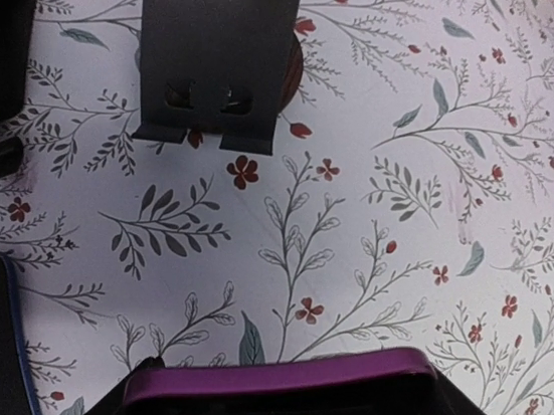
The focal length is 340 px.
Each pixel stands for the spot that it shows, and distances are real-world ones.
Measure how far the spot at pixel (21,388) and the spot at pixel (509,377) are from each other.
30.6 centimetres.
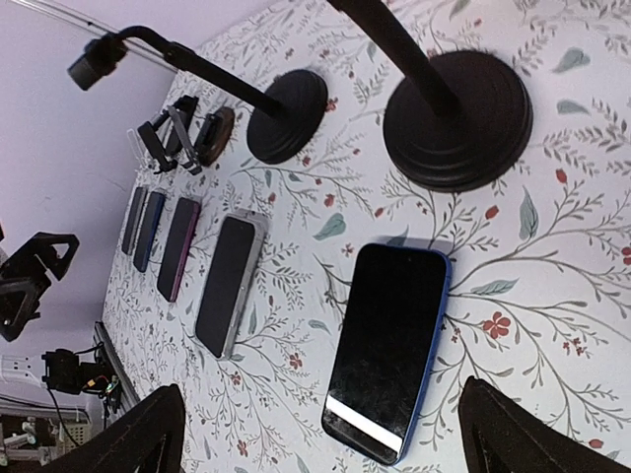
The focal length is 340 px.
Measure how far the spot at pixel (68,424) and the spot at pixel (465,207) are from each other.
111.2 centimetres.
